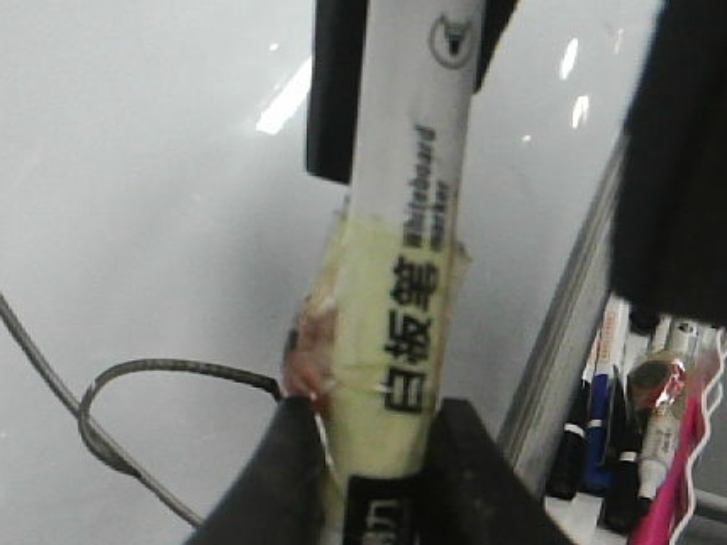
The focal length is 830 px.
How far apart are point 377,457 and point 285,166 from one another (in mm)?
159

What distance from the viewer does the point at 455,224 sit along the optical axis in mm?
96

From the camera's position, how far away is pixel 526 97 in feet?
1.013

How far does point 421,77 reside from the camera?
0.295 ft

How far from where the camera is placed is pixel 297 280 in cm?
23.6

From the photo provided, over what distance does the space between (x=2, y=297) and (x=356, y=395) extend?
0.129 m

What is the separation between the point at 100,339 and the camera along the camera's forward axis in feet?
0.671

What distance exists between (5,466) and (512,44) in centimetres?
22.5

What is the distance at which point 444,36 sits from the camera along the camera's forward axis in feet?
0.293

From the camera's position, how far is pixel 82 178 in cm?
21.2

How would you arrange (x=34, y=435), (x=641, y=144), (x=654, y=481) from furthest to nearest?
(x=654, y=481) → (x=34, y=435) → (x=641, y=144)

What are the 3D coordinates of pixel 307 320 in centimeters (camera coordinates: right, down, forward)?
(-0.7, 0.6, 10.6)

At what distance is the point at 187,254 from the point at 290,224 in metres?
0.033

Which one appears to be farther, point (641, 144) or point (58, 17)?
point (58, 17)

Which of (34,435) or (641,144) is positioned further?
(34,435)

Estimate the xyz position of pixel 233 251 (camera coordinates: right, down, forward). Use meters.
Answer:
(-0.036, -0.006, 0.228)

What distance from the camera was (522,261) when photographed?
0.288m

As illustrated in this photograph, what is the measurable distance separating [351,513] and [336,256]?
0.099ft

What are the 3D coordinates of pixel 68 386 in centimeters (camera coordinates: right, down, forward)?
(-6.8, 2.6, 19.7)

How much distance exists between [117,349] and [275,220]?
57mm

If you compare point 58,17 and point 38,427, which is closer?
point 38,427

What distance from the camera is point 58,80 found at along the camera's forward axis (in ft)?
0.708

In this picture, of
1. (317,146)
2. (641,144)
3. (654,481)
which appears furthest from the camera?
(654,481)
